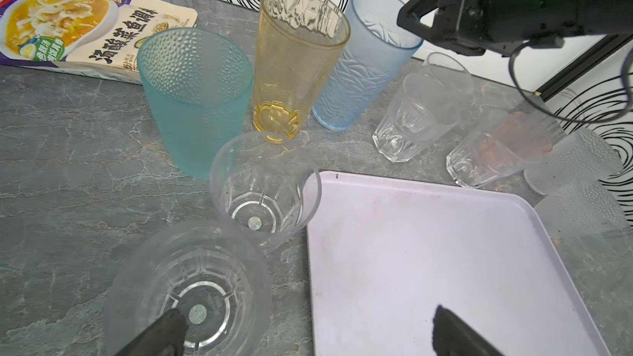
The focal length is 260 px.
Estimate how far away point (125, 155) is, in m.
0.256
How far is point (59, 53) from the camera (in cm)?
26.2
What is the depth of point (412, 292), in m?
0.282
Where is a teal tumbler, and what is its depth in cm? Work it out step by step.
Location: (198, 128)
Opposite edges: (153, 115), (252, 80)
Size in pixels = √((252 − 153)² + (115 − 80)²) = 105 px
True size ≈ 7.8 cm
Depth = focal length × true size / size in pixels = 260 × 7.8 / 105 = 19.3 cm
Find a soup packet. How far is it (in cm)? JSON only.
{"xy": [27, 14], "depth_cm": 27.6}
